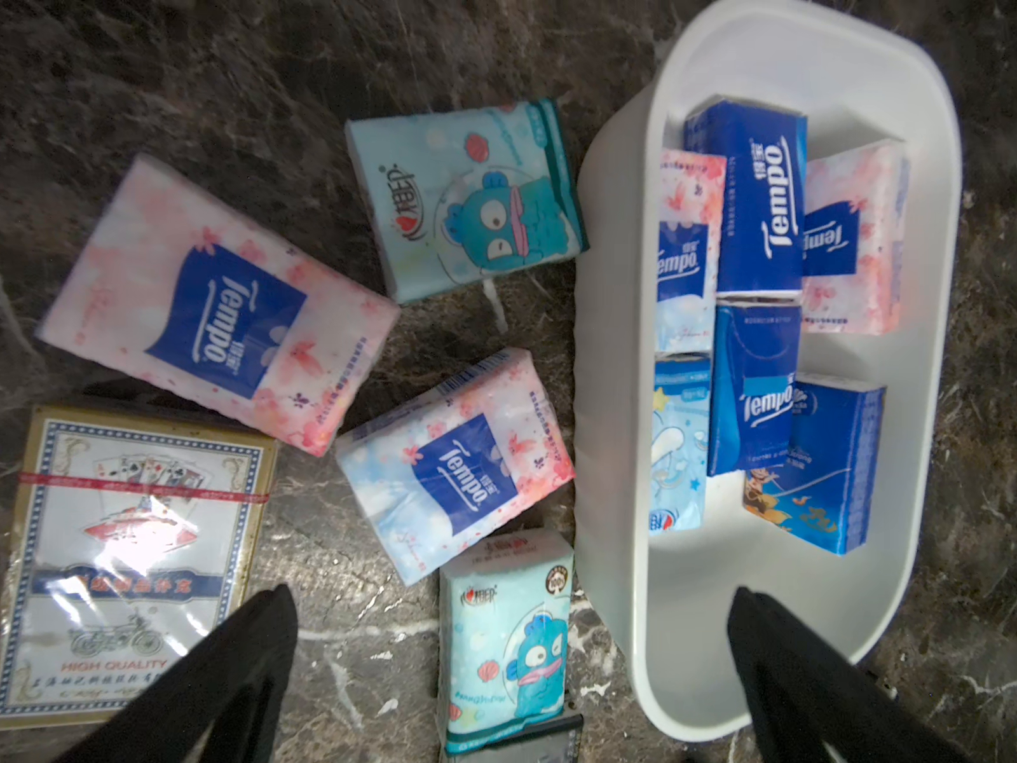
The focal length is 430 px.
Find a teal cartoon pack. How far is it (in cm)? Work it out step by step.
Position in the image: (463, 176)
Opposite edges: (371, 213), (565, 160)
Apparent size = sqrt((565 - 371)^2 + (213 - 160)^2) = 201 px
Physical size: about 6.9 cm
Depth = focal length * physical size / apparent size = 430 * 6.9 / 201 = 14.8 cm
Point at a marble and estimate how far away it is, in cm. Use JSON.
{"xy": [229, 86], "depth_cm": 13.5}
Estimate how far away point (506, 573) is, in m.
0.163
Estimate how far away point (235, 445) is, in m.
0.132
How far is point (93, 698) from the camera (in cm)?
12.6
